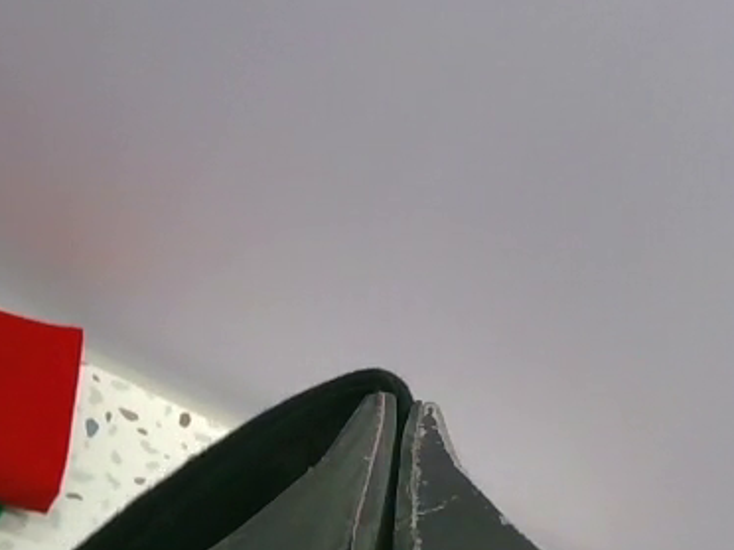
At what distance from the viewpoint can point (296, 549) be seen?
0.257ft

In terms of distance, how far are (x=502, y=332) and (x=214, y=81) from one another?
1.245 feet

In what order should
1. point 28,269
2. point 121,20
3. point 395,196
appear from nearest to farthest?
point 121,20 < point 395,196 < point 28,269

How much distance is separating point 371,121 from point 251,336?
28.0 cm

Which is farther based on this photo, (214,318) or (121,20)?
(214,318)

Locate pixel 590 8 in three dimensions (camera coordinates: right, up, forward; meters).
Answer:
(0.181, 0.215, 0.607)

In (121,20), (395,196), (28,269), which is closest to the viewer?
(121,20)

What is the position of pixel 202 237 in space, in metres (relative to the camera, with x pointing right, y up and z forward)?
(-0.156, 0.036, 0.756)

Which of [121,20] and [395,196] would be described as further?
[395,196]

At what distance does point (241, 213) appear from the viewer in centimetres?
73.9

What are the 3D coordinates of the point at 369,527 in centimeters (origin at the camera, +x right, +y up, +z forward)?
(0.0, -2.8, 8.6)

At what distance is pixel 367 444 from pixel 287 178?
0.61 metres

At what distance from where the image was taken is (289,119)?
68.0 cm

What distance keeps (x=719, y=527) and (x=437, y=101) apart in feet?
2.38

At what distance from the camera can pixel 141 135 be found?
0.70 m

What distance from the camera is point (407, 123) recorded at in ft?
2.21

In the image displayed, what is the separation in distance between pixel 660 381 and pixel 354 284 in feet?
1.20

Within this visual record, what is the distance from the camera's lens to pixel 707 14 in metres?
0.60

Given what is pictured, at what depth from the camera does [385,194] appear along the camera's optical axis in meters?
0.72

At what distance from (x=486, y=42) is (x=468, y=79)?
0.116ft

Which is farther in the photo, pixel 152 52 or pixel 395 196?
pixel 395 196

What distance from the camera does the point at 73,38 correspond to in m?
0.65

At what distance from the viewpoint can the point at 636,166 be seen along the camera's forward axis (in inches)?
27.02
